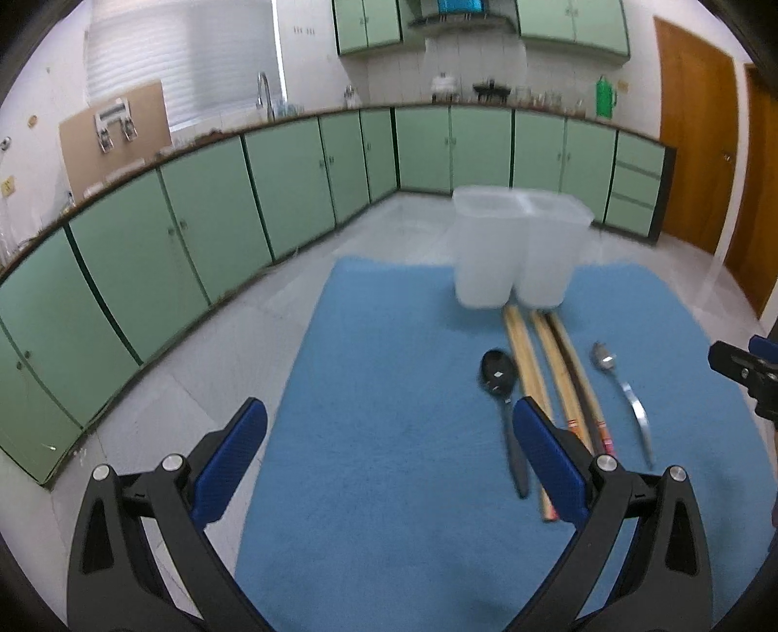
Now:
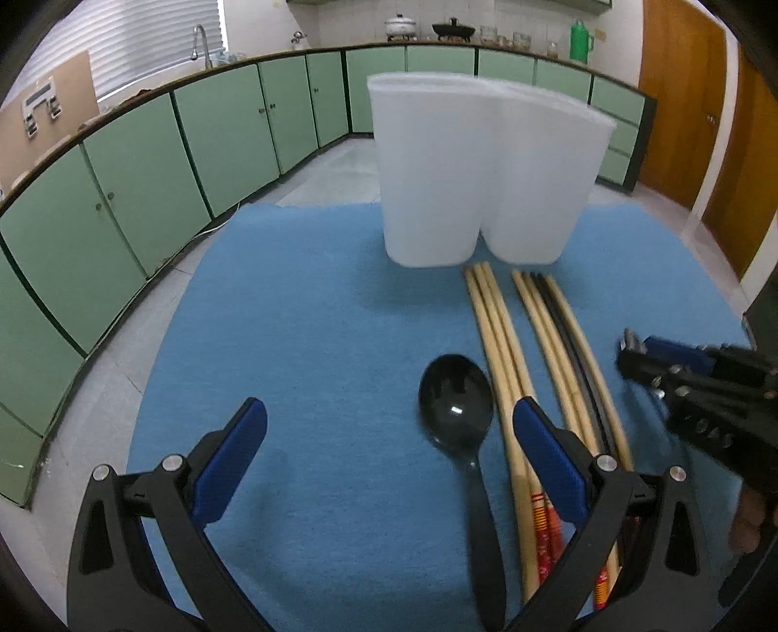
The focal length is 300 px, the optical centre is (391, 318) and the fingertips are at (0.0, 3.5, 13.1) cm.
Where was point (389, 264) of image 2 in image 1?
[457, 306]
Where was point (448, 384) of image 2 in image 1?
[492, 361]
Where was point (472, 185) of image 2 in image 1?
[510, 262]
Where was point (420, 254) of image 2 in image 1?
[478, 300]
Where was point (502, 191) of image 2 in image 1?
[526, 264]
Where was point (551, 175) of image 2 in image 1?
[554, 255]
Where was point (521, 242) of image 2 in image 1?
[536, 294]
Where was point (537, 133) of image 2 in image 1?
[547, 233]
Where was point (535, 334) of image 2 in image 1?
[544, 351]
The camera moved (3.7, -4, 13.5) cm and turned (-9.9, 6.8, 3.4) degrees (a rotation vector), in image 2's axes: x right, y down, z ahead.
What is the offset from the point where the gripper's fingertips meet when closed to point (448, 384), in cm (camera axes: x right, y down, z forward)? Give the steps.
In image 1: (492, 361)
Lens distortion: small
Without the rotation = (492, 361) rotated by (9.9, -6.8, -3.4) degrees = (454, 304)
Disparity in y = 304 - 384 = -80 px
Pixels from centre = 304 - 318 = -14 px
Depth = (focal length * move down - pixels from centre * move ahead) / disparity = (300 * (-4) - (-14) * 13.5) / (-80) = (-1200 - (-189)) / (-80) = -1011 / (-80) = 12.6 cm
Right of the camera ~ 2.5 cm
Down from the camera ~ 2.9 cm
From the fingertips = (right, down, depth) - fingertips = (2.5, 2.9, 12.6) - (0.0, 3.5, 13.1) = (2.5, -0.6, -0.5) cm
Would closing now pinch that exact spot? maybe
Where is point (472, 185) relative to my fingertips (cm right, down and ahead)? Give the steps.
In image 1: (510, 262)
Lens distortion: too large to triangulate
Estimated depth ~ 15.2 cm
Right of the camera ~ 4.6 cm
Down from the camera ~ -7.5 cm
From the fingertips = (right, down, depth) - fingertips = (4.6, -7.5, 15.2) - (0.0, 3.5, 13.1) = (4.6, -11.0, 2.1) cm
Would closing now pinch that exact spot? no
